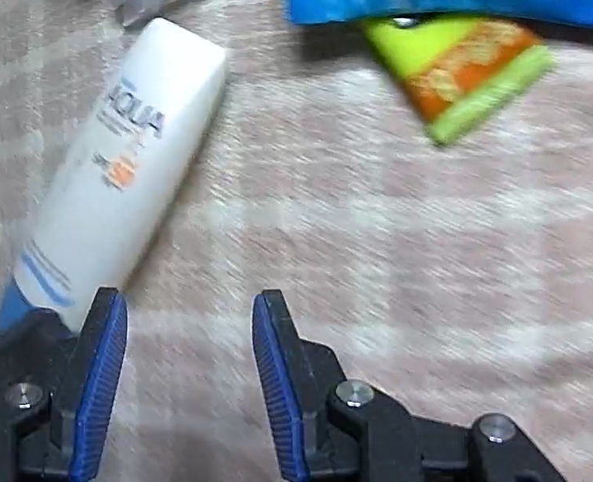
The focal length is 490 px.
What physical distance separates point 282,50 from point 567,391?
0.144 meters

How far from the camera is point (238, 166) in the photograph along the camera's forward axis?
0.161 m

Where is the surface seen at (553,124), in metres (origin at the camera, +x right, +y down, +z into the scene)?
(0.078, -0.031, 0.129)

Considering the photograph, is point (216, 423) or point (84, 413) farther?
point (216, 423)

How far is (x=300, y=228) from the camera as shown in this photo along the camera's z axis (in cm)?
15.5

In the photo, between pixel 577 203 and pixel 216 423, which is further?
pixel 216 423

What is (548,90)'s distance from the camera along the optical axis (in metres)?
0.128

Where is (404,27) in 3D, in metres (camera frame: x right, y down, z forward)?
(0.034, -0.060, 0.131)

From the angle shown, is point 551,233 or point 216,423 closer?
point 551,233

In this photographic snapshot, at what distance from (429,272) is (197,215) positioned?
0.080m

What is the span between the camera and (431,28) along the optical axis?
130 mm

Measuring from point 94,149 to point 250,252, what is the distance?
0.204ft

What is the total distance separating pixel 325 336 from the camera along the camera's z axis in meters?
0.155

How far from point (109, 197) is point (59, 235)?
2.4cm

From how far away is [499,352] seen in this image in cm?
13.8

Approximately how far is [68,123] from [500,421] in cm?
18.7

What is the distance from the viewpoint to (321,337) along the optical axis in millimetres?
155

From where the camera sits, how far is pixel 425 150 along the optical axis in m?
0.141

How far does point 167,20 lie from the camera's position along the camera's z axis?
16.5 centimetres

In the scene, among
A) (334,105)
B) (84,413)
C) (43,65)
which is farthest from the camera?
(43,65)

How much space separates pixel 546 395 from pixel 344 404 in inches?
3.49

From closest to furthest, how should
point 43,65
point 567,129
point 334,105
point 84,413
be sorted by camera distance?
1. point 84,413
2. point 567,129
3. point 334,105
4. point 43,65

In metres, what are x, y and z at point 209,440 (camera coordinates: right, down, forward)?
(-0.029, 0.075, 0.170)
